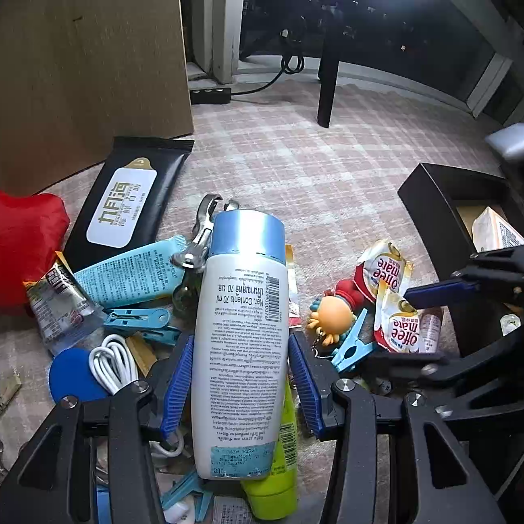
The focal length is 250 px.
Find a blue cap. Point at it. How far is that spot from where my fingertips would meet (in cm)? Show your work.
Where the fingertips would meet: pixel (241, 339), depth ~ 13.1 cm
Blue cap: pixel (248, 235), depth ~ 11.5 cm
Forward = object depth - fingertip depth = 11.5 - 13.1 = -1.6 cm
Right of the fingertips ~ 0.3 cm
Down from the fingertips ~ -5.3 cm
Straight-line distance = sqrt(forward**2 + right**2 + down**2) = sqrt((-1.6)**2 + 0.3**2 + (-5.3)**2) = 5.5 cm
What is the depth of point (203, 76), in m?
0.245
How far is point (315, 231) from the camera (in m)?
0.177
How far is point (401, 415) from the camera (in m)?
0.060
